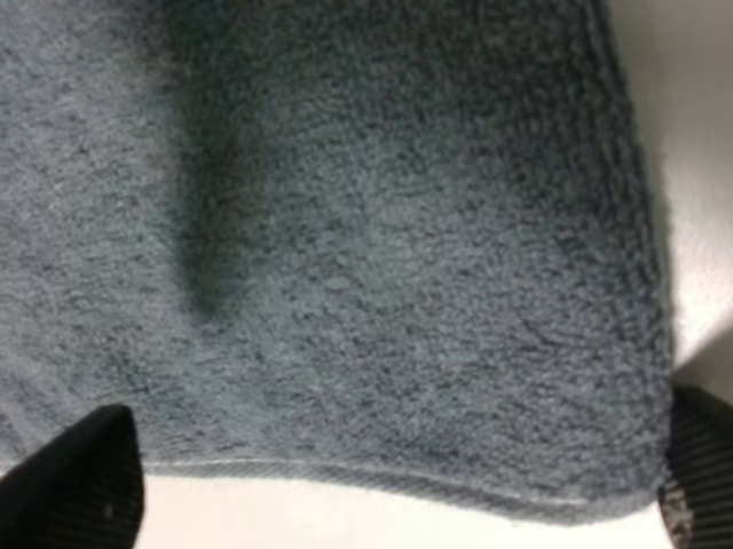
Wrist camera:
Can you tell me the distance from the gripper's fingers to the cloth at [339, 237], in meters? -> 0.039
